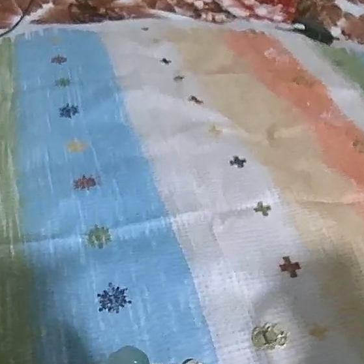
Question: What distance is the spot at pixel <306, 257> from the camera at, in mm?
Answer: roughly 320 millimetres

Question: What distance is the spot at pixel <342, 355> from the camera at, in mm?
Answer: roughly 261 millimetres

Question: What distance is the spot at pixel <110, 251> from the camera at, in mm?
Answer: roughly 294 millimetres

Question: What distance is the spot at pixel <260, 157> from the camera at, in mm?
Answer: roughly 405 millimetres

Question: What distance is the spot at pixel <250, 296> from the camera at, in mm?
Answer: roughly 284 millimetres

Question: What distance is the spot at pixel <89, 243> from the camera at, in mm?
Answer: roughly 296 millimetres

